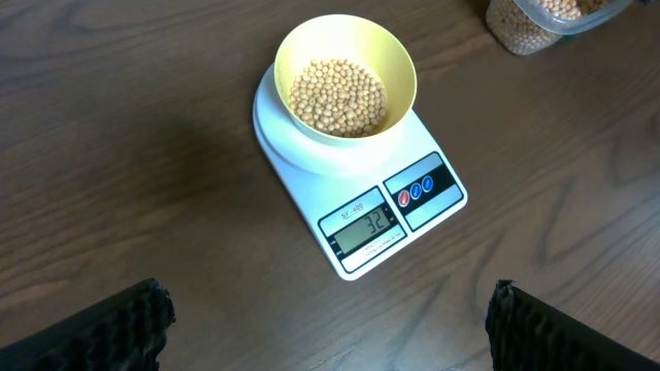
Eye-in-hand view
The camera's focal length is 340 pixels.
From where the picture was taken, the white scale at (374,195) is about 313 millimeters away.
From where the picture was taken, the display is about 308 millimeters away.
From where the picture was taken, the pale yellow bowl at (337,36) is about 303 millimeters away.
Viewed through the wrist-mounted camera, the pale yellow bowl is displaced vertically from the gripper's boresight by 60 millimeters up.
